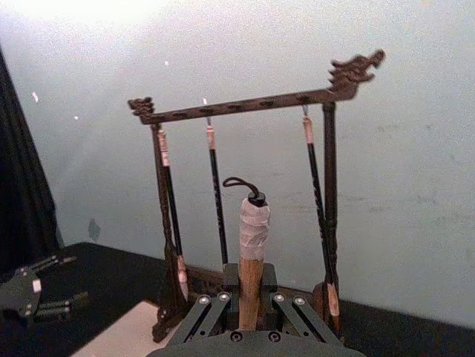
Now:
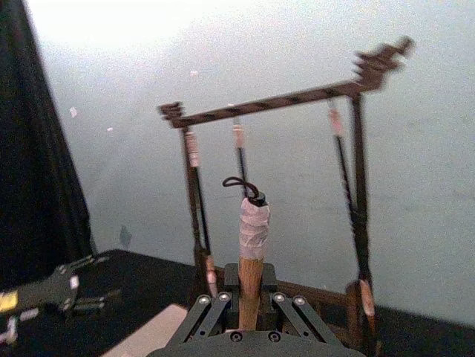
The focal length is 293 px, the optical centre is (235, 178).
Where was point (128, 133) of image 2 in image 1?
[95, 123]
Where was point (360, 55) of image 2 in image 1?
[335, 64]
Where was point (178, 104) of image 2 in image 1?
[149, 100]
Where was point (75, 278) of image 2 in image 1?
[37, 281]
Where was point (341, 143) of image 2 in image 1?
[312, 149]
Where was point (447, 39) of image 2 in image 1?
[416, 48]
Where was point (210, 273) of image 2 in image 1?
[181, 272]
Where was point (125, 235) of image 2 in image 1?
[94, 228]
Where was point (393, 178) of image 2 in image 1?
[362, 180]
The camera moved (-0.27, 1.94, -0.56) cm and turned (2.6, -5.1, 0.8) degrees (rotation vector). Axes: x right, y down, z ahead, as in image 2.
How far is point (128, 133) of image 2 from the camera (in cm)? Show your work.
Match in image 1: (95, 123)
Lens distortion: small
Without the rotation = (95, 123) rotated by (-2.6, 5.1, -0.8) degrees = (126, 140)
Parallax in y = 140 - 133 = 7 px, too small to triangulate
Estimated depth ~ 78.6 cm
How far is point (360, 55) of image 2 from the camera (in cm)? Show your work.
Match in image 1: (335, 64)
Lens distortion: small
Without the rotation = (335, 64) rotated by (-2.6, 5.1, -0.8) degrees = (362, 74)
Parallax in y = 74 - 55 = 19 px
Pixels from centre = 74 - 178 = -104 px
Depth = (focal length * move down - pixels from centre * move ahead) / parallax = (293 * 1.94 - (-104) * (-0.56)) / 19 = (568.42 - 58.24) / 19 = 510.18 / 19 = 26.9 cm
